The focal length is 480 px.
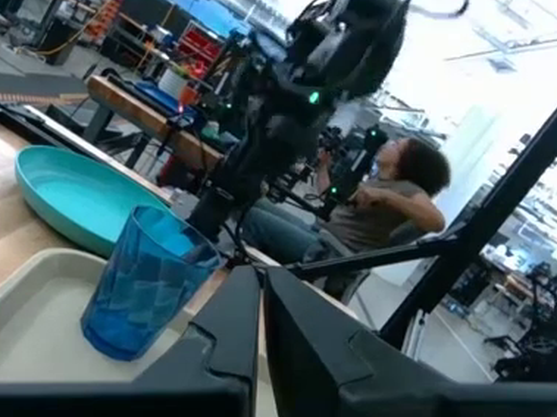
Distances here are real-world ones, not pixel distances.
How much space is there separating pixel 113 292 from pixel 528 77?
4.845 meters

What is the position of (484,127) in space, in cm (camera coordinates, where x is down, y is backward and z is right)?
(-75.3, -459.2, 187.7)

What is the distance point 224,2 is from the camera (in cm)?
475.9

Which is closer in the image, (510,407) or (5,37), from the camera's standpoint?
(510,407)

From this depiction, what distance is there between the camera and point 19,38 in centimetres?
471.7

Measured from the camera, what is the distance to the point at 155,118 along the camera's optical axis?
64.01 inches

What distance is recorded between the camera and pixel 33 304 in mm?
386

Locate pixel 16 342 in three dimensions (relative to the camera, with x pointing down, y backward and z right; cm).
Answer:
(9.9, -33.0, -19.2)

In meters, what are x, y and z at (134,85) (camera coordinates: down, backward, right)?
(-0.486, -1.832, -0.572)

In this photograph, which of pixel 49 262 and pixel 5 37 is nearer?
pixel 49 262

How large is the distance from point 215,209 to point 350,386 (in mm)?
677

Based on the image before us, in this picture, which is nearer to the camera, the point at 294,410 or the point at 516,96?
the point at 294,410

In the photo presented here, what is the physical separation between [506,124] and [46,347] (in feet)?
15.743

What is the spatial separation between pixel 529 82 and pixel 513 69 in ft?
0.662

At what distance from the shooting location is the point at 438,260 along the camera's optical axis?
30.27 inches

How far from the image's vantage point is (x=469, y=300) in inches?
200.59

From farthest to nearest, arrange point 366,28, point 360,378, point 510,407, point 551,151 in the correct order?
point 551,151
point 366,28
point 360,378
point 510,407

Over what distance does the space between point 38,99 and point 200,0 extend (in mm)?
2002

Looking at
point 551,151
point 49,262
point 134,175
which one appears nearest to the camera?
point 49,262

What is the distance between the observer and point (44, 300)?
403mm

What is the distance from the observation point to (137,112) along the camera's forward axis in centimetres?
162.4

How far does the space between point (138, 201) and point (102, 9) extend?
477.8cm

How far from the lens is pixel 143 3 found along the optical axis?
471.1 centimetres
